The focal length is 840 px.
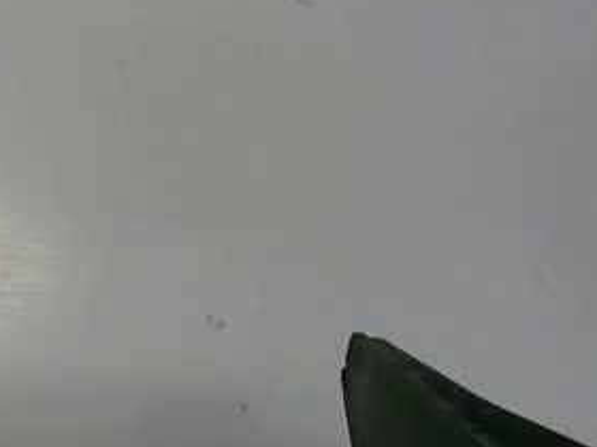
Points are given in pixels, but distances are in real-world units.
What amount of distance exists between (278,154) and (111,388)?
5.24 inches

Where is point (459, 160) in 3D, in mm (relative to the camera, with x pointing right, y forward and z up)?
(76, 429, 30)

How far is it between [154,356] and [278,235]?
0.080 meters

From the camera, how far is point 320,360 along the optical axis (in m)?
0.393

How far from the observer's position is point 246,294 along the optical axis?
1.266 feet

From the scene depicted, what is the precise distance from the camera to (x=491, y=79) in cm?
44.0

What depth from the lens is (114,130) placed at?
1.230ft

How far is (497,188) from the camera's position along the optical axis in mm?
433

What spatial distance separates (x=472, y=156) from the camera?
0.431 meters

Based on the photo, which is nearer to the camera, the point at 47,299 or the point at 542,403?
the point at 47,299

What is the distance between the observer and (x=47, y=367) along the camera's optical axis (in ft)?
1.157

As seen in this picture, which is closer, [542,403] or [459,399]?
[459,399]

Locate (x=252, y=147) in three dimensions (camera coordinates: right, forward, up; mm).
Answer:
(-22, 395, 35)

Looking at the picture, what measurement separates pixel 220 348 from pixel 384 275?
0.087 meters

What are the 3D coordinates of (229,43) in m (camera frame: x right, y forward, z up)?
(-0.033, 0.398, 0.085)

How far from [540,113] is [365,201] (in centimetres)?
10.5

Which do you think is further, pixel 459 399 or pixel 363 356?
pixel 363 356

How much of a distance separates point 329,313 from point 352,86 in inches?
4.33

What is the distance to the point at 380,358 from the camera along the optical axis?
131 millimetres

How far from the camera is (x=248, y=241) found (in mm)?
389

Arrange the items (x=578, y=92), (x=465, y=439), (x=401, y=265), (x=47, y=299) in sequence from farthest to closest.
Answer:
(x=578, y=92), (x=401, y=265), (x=47, y=299), (x=465, y=439)

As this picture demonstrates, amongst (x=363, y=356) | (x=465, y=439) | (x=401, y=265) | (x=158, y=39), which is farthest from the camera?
(x=401, y=265)

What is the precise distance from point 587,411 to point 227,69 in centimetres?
24.2
